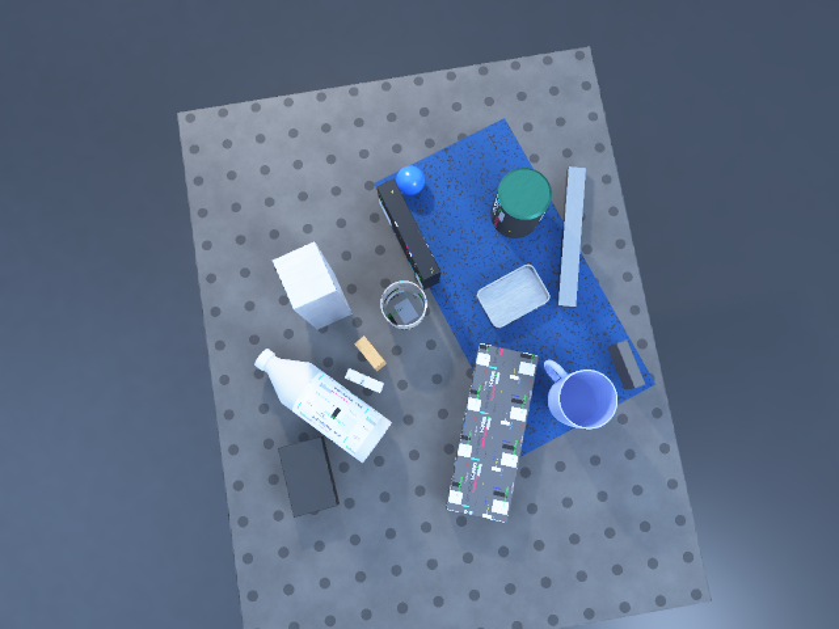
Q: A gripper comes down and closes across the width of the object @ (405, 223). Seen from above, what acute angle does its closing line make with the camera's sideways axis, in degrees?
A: 25
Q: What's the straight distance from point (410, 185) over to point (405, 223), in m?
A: 0.083
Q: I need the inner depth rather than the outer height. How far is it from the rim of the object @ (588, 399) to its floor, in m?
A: 0.098
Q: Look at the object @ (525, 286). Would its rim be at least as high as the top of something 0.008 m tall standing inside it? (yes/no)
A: yes
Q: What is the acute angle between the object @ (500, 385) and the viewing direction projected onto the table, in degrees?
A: 13
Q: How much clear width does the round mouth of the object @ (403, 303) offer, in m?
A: 0.061
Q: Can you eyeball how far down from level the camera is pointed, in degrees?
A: 82
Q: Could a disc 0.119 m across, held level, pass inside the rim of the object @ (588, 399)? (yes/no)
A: no
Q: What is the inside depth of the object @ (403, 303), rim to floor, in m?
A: 0.063
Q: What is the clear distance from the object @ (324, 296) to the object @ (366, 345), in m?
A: 0.045
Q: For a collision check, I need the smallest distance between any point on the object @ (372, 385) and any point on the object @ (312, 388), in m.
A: 0.014
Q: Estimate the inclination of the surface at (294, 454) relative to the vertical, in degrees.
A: 90
